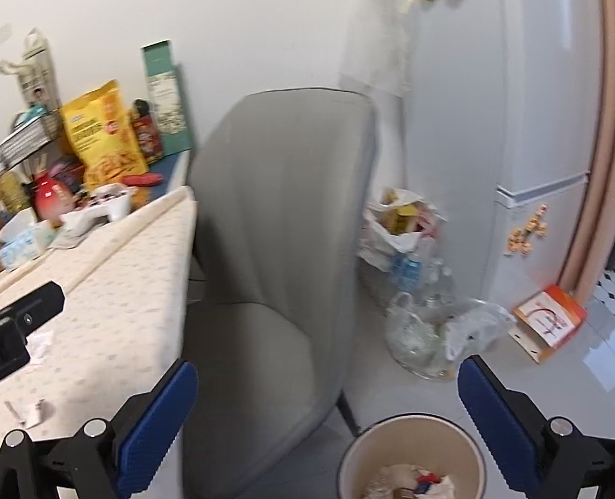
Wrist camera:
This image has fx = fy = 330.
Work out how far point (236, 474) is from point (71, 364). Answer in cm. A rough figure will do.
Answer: The distance is about 33 cm.
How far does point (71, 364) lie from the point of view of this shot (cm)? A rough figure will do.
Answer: 30 cm, roughly.
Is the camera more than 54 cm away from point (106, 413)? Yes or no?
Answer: No.
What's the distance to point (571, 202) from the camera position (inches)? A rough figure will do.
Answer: Close to 33 in.
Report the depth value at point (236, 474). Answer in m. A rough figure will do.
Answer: The camera is 0.45 m from point (236, 474).
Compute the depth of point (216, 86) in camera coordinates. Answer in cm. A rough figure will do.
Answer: The depth is 94 cm.
